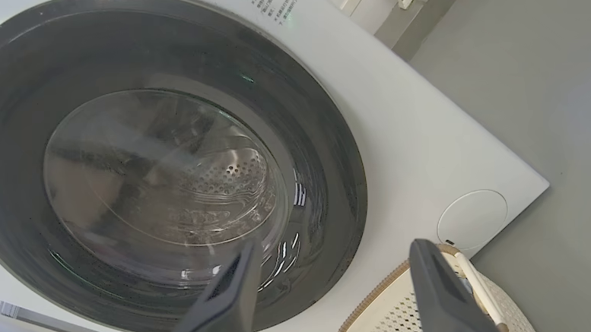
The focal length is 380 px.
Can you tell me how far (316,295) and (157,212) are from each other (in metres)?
0.251

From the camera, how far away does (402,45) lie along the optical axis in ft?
3.692

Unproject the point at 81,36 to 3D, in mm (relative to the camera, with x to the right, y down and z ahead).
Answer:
(-188, -113, 348)

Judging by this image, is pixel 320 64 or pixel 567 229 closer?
pixel 320 64

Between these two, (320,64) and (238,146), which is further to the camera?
(238,146)

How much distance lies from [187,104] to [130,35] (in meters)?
0.098

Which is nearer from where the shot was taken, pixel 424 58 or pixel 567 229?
pixel 567 229

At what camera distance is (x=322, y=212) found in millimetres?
453

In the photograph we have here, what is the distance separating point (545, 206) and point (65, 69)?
61.7 cm

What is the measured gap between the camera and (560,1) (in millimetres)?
713

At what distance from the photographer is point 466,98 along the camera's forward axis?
814 mm

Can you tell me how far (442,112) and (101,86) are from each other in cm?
36.9

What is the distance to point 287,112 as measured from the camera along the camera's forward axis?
38.6 centimetres

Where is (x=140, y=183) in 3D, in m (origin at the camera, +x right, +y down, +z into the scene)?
(-0.202, 0.024, 0.505)

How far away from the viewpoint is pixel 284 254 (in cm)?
49.8

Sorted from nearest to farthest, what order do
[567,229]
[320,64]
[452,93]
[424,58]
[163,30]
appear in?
[163,30]
[320,64]
[567,229]
[452,93]
[424,58]

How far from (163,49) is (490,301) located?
0.401 meters

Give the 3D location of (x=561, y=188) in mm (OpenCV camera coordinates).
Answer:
(383, 31, 515)

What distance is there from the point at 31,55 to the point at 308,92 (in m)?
0.250

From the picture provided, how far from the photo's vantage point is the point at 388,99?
0.428 metres

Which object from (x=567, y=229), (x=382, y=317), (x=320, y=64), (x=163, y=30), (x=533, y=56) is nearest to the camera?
(x=163, y=30)

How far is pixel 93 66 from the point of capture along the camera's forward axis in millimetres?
373

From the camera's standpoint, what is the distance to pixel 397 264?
554mm
